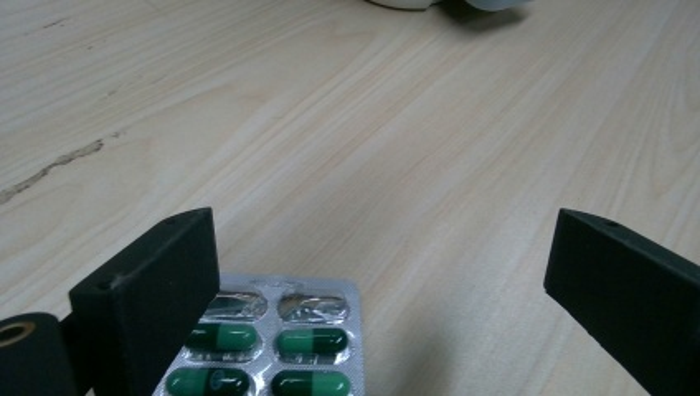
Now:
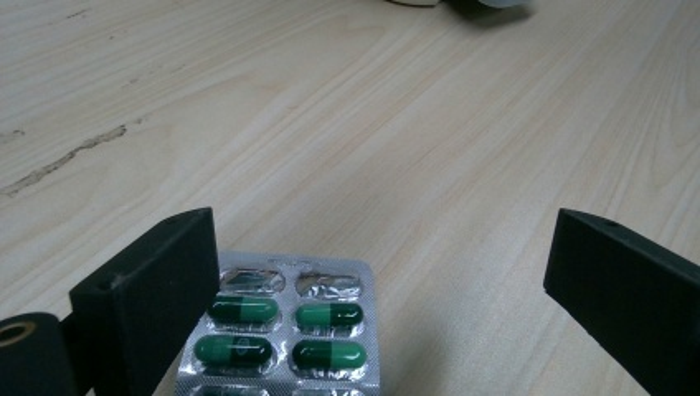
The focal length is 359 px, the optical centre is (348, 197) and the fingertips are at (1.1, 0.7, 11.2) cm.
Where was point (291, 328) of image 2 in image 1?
[272, 355]
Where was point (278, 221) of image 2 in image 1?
[260, 239]
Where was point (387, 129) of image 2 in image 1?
[376, 139]
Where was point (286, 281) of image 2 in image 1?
[268, 304]
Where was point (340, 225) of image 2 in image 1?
[326, 242]
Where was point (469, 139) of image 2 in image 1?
[462, 148]
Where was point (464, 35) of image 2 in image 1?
[457, 39]
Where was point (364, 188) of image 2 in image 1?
[351, 202]
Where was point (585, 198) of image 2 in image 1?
[583, 207]
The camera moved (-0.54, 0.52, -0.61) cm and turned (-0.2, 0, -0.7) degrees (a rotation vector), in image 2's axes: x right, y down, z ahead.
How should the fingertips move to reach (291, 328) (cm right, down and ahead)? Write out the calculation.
Same point in image 1: (272, 355)
Lens distortion: small
Corrected for the turn = (272, 355) rotated by (0.2, 0, 0.7) degrees = (270, 353)
Disparity in y = 353 - 328 = 25 px
Pixels from centre = 353 - 197 = 156 px
Depth = (focal length * move down - pixels from centre * move ahead) / disparity = (359 * 0.52 - 156 * (-0.61)) / 25 = (186.68 - (-95.16)) / 25 = 281.84 / 25 = 11.3 cm
Right of the camera = (x - centre x) * depth / focal length = (291 - 348) * 11.3 / 359 = -1.8 cm
Down from the camera = (y - centre y) * depth / focal length = (328 - 197) * 11.3 / 359 = 4.1 cm
Offset = (right, down, depth) - fingertips = (-1.8, 4.1, 11.3) - (1.1, 0.7, 11.2) = (-2.9, 3.4, 0.1) cm
Would the fingertips close on that exact spot? no
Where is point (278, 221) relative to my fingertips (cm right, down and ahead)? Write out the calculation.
Same point in image 1: (260, 239)
Lens distortion: small
Corrected for the turn = (260, 239) rotated by (0.2, 0, 0.7) degrees = (260, 237)
Disparity in x = 260 - 278 = -18 px
Pixels from centre = 260 - 348 = -88 px
Depth = (focal length * move right - pixels from centre * move ahead) / disparity = (359 * (-0.54) - (-88) * (-0.61)) / (-18) = (-193.86 - 53.68) / (-18) = -247.54 / (-18) = 13.8 cm
Right of the camera = (x - centre x) * depth / focal length = (278 - 348) * 13.8 / 359 = -2.7 cm
Down from the camera = (y - centre y) * depth / focal length = (221 - 197) * 13.8 / 359 = 0.9 cm
Offset = (right, down, depth) - fingertips = (-2.7, 0.9, 13.8) - (1.1, 0.7, 11.2) = (-3.8, 0.2, 2.6) cm
Would the fingertips close on that exact spot? no
